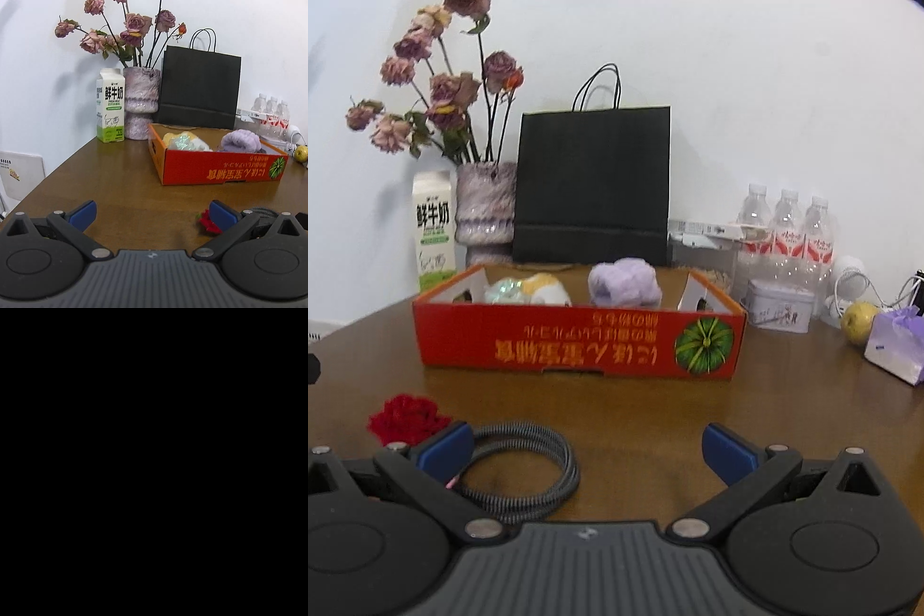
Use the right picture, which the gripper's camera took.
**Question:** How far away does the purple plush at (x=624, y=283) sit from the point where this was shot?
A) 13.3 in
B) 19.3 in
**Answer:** A)

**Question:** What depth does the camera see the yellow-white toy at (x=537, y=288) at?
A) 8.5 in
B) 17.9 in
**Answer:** B)

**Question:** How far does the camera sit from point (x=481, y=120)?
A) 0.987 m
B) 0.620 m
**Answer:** B)

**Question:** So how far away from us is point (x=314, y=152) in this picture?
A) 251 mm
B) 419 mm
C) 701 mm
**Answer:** C)

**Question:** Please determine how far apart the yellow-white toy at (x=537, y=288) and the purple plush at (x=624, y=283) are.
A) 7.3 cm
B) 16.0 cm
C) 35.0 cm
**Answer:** B)

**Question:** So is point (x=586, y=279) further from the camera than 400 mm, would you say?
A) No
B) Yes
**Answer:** B)

